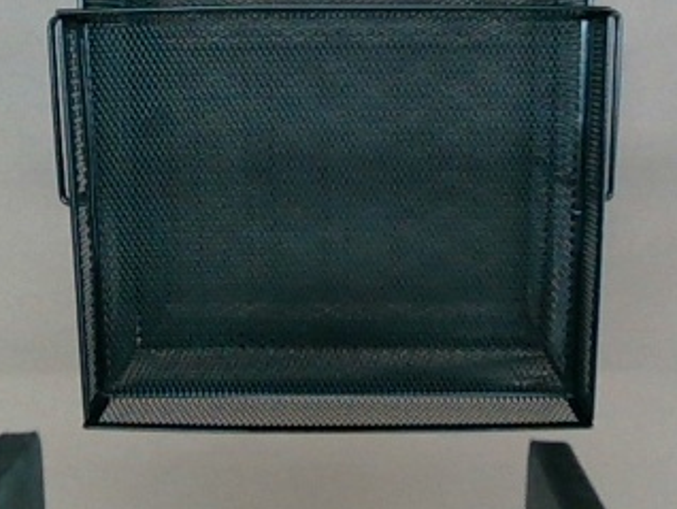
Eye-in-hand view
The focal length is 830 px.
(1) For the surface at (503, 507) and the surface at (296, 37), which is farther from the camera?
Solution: The surface at (503, 507)
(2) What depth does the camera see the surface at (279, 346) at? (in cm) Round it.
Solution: Approximately 56 cm
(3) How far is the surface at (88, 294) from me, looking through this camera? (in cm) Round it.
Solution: Approximately 40 cm
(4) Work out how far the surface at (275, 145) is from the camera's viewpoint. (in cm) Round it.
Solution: Approximately 52 cm
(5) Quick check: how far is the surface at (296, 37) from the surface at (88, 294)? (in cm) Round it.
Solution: Approximately 21 cm
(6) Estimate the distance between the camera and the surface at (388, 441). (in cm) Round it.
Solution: Approximately 58 cm
